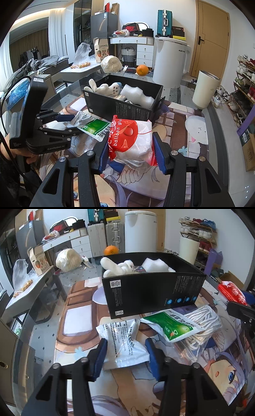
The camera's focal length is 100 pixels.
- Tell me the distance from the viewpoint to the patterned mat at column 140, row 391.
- Maybe 8.8 centimeters.
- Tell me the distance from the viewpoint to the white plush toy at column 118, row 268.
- Maybe 12.4 centimeters.
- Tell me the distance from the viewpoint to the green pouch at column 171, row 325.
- Maybe 11.1 centimeters.
